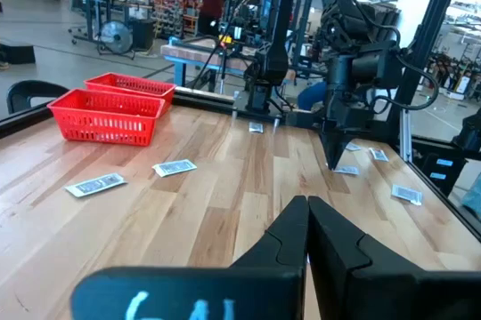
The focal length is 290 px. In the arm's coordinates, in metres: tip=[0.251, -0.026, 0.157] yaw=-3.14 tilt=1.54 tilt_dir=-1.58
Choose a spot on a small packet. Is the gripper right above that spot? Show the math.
Small packet: at (93, 186)
Spot straight below the gripper: below the image
Offset right in the image: about -0.233 m
Offset up in the image: about 0.239 m
Image right, in the arm's axes = (cos(yaw), sin(yaw)) = (cos(-3.14), sin(-3.14)) = (-1.000, -0.002)
Image up, in the arm's axes = (-sin(yaw), cos(yaw)) = (0.002, -1.000)
Move = offset right * image right + offset up * image up = -0.233 * (-1.000, -0.002) + 0.239 * (0.002, -1.000) = (0.233, -0.239) m
New position = tip + move = (0.251, -0.026) + (0.233, -0.239) = (0.484, -0.265) m
Length of the move = sqrt(0.233^2 + (-0.239)^2) = 0.334 m
Lined up (within 0.02 m)? 0.334 >= 0.02, so no
